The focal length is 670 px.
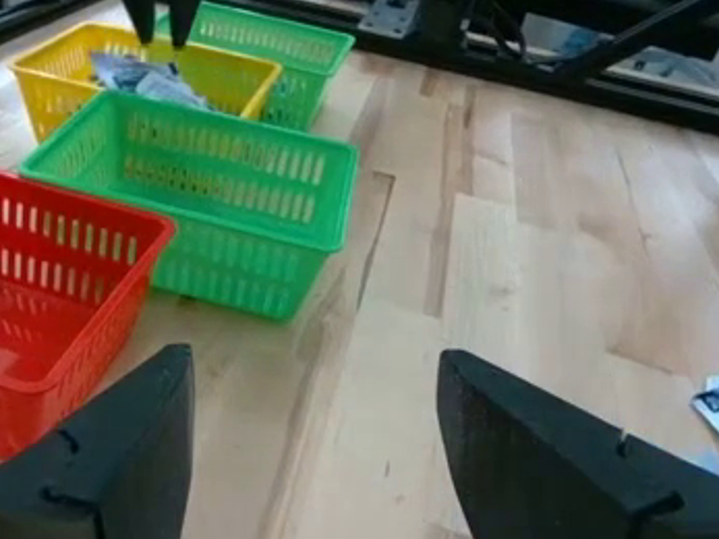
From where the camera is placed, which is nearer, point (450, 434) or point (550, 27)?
point (450, 434)

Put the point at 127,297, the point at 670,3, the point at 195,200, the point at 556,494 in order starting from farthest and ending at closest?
the point at 670,3 > the point at 195,200 > the point at 127,297 > the point at 556,494

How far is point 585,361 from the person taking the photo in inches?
14.44

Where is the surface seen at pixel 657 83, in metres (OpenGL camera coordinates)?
(0.304, 0.192, -0.738)

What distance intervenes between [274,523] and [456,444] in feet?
0.532

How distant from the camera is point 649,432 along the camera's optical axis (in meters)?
0.335

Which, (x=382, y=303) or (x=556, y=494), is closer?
(x=556, y=494)

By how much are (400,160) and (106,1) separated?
1.371 ft

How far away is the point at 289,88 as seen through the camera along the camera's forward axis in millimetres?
492

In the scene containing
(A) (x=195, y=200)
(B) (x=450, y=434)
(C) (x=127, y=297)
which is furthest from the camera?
(A) (x=195, y=200)

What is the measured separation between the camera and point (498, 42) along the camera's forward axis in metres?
0.720

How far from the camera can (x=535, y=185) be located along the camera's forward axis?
525 mm

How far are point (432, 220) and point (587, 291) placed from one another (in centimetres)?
10.2

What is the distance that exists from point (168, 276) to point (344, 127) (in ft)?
0.873

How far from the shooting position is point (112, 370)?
28.0 centimetres

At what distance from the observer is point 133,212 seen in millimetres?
279

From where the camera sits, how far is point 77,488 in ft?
0.195

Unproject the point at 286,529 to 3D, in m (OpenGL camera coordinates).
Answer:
(-0.027, -0.094, -0.242)

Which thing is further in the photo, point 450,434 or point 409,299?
point 409,299

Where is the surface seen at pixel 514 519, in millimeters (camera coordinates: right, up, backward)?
(18, -30, -85)

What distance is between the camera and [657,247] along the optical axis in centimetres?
48.6

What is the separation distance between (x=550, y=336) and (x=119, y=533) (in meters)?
0.335

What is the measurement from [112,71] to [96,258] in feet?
0.586
